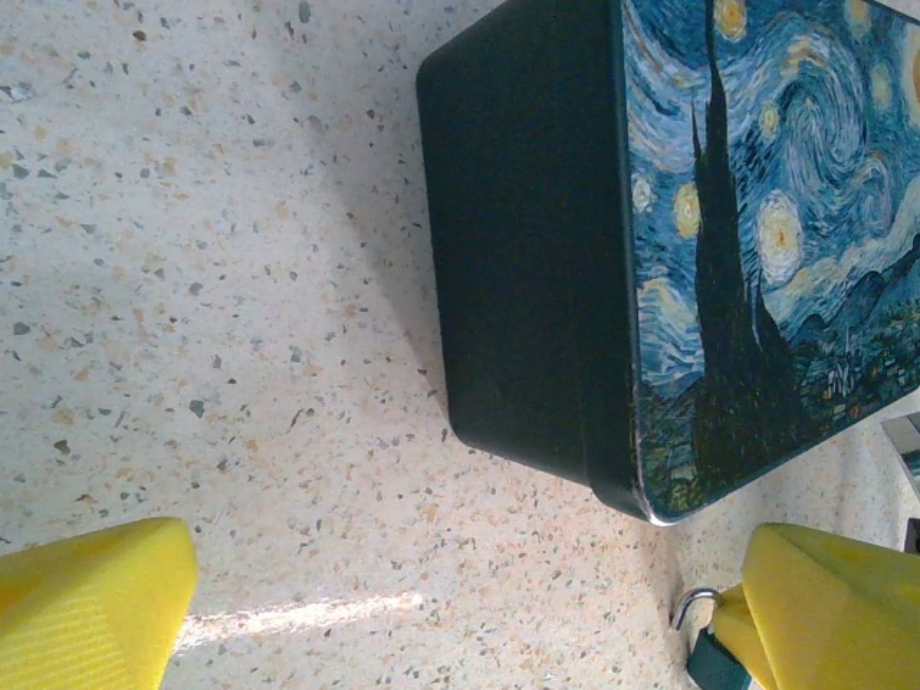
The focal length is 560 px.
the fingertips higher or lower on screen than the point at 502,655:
higher
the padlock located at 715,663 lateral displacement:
0.112 m right
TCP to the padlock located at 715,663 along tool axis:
0.092 m
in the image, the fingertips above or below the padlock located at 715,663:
above
